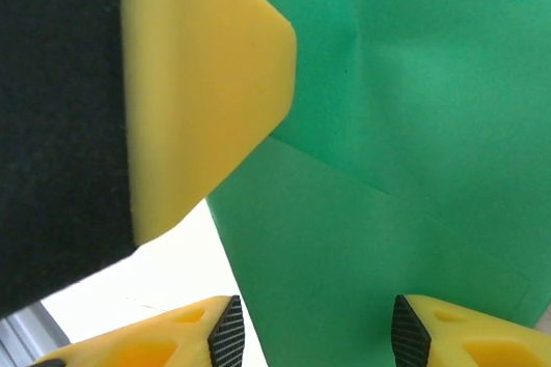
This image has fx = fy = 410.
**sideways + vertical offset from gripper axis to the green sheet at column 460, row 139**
2.9 centimetres to the right; 4.0 centimetres up

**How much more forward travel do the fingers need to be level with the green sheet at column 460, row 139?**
Roughly 0.9 centimetres

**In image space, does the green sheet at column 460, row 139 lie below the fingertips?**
No

